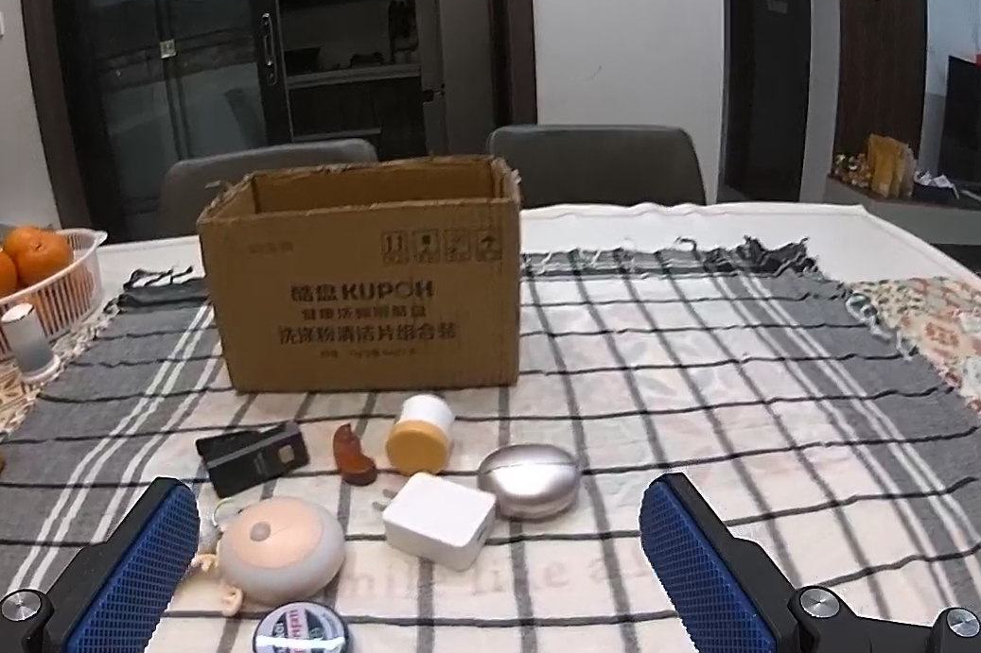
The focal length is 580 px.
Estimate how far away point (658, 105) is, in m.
1.526
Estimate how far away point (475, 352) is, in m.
0.430
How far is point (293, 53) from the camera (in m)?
3.492
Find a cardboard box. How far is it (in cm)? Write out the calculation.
Position in the image: (348, 277)
Edges: (209, 290), (519, 267)
Size in the image = √((519 − 209)² + (290 − 267)²) = 311 px
True size ≈ 22.8 cm
Distance from the camera = focal length × true size ÷ size in the image = 580 × 22.8 ÷ 311 = 42.5 cm
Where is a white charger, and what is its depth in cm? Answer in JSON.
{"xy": [437, 520], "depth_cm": 30.7}
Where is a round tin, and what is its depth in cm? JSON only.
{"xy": [301, 644], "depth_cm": 24.3}
